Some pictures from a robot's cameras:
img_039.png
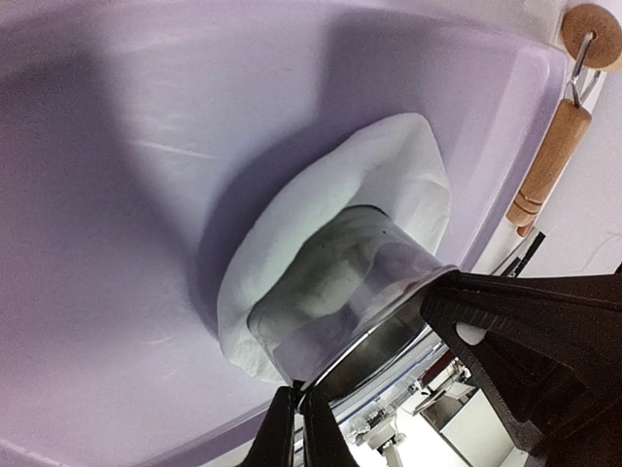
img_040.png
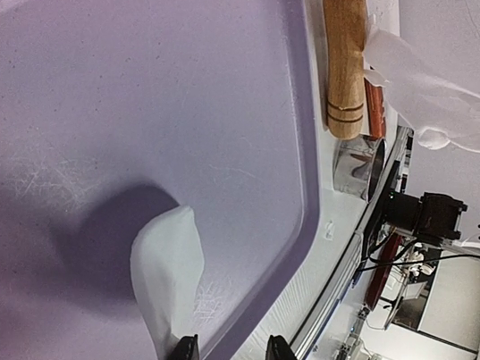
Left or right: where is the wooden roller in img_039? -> right
